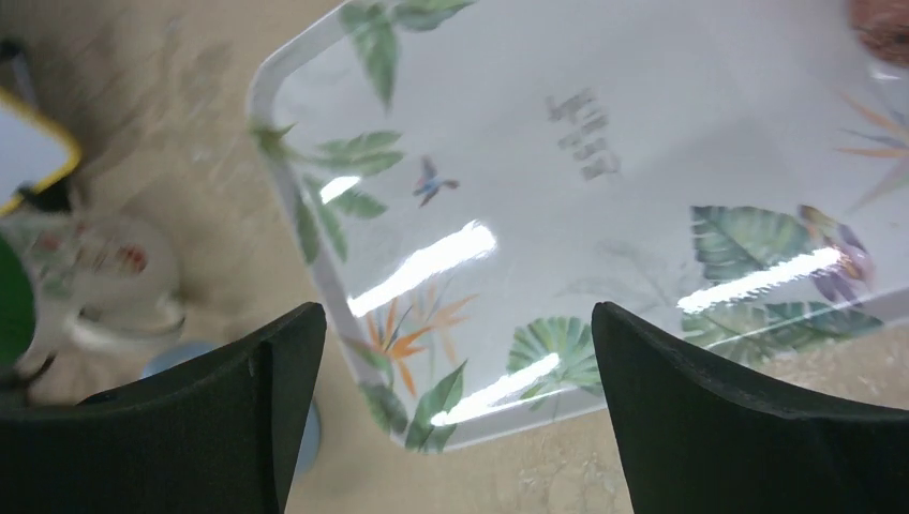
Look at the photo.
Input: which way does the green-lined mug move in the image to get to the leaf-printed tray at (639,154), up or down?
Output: Up.
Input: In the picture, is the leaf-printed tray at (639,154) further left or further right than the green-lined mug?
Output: Right.
